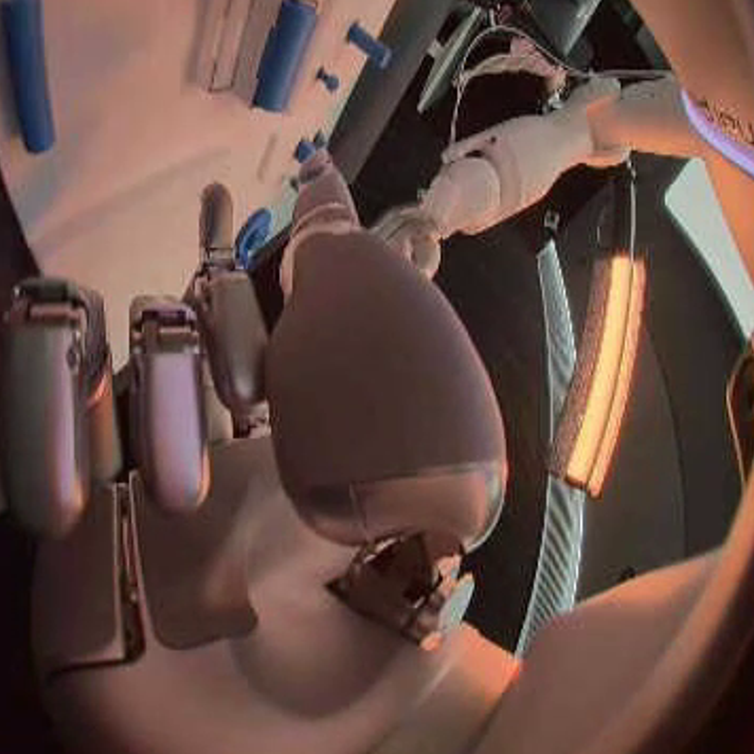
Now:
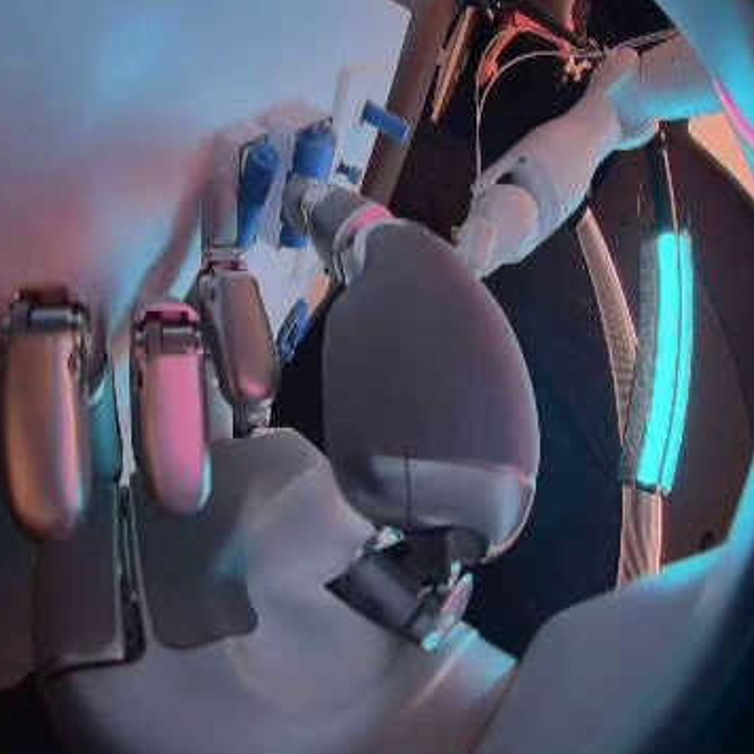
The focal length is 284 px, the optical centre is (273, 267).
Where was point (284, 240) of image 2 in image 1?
[260, 98]
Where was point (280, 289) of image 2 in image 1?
[246, 175]
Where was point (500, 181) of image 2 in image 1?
[471, 154]
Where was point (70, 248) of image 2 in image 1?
[77, 0]
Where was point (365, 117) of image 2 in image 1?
[352, 35]
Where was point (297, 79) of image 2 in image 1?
out of view
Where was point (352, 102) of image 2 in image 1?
[342, 15]
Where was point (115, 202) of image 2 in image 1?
out of view
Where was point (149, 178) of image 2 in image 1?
out of view
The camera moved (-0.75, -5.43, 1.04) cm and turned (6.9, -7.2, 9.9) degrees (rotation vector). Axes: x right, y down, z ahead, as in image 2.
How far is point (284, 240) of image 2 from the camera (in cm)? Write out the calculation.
In image 1: (260, 98)
Lens distortion: too large to triangulate
Estimated depth ≈ 17.4 cm
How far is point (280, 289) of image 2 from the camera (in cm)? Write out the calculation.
In image 1: (246, 175)
Lens distortion: too large to triangulate
Estimated depth ≈ 27.8 cm
